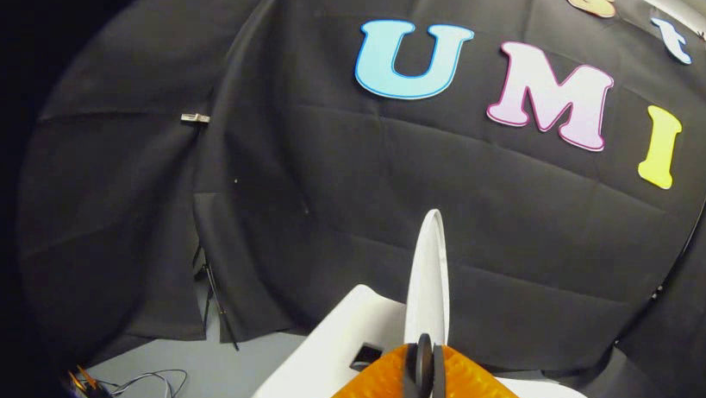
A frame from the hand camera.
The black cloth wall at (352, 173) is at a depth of 84 centimeters.
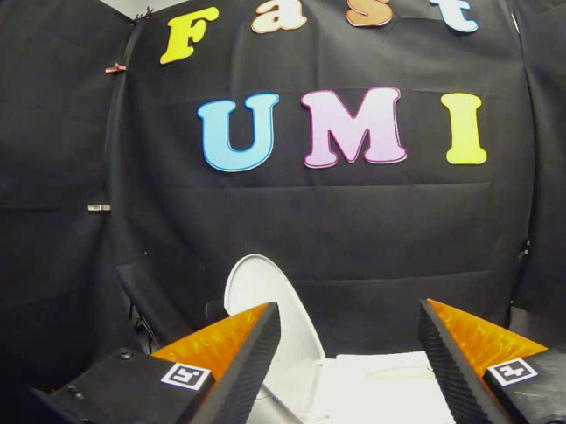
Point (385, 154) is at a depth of 90 centimeters.
